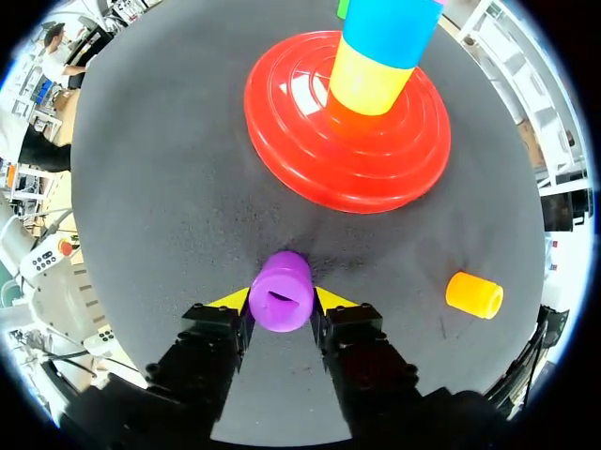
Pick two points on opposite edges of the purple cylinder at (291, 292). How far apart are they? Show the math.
Real size ~ 3.0 cm
Edge pixels: (249, 292), (315, 292)
Size in pixels = 315 - 249 = 66 px
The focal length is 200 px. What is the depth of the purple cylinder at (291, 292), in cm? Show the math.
Distance = focal length * real size / size in pixels = 200 * 3.0 / 66 = 9.1 cm
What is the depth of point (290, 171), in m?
0.112
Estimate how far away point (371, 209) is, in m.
0.122
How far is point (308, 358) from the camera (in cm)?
12.9
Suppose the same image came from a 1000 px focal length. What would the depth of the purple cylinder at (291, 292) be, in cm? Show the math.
Distance = focal length * real size / size in pixels = 1000 * 3.0 / 66 = 45.5 cm
